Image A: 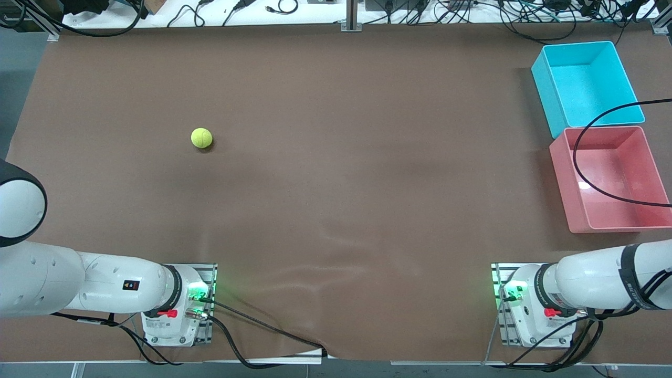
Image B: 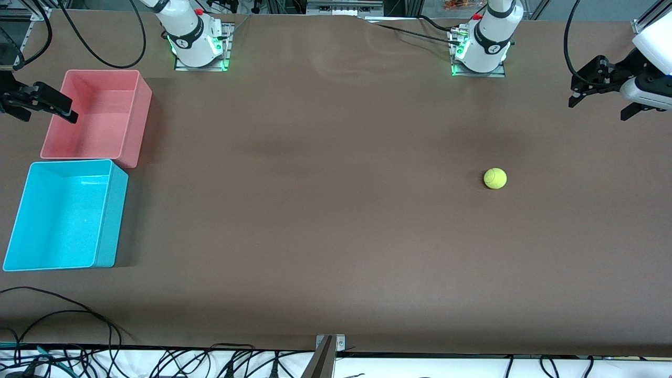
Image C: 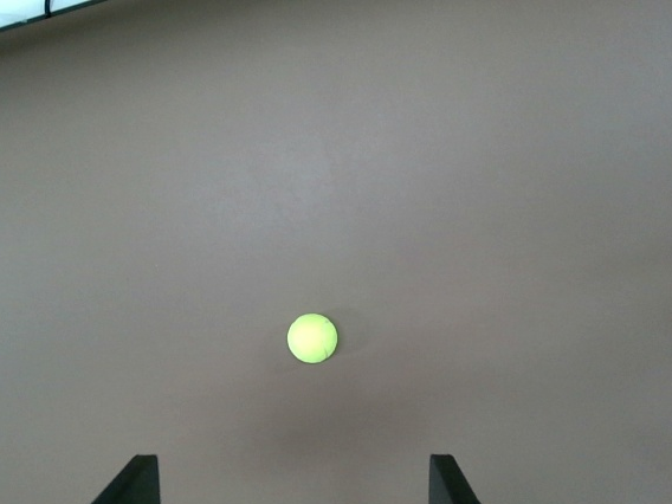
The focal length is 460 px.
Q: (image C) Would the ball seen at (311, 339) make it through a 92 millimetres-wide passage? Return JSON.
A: {"answer": true}
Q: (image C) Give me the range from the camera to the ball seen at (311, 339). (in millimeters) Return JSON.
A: {"answer_mm": 595}
